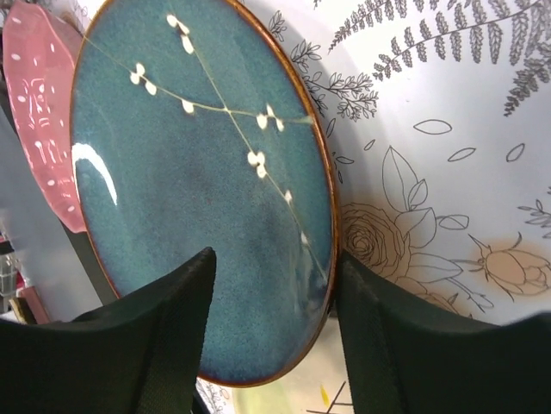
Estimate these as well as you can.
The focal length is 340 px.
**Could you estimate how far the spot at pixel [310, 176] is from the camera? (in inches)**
Roughly 5.0 inches.

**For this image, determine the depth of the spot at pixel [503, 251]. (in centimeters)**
11.3 centimeters, roughly.

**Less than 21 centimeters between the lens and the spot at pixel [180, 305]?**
yes

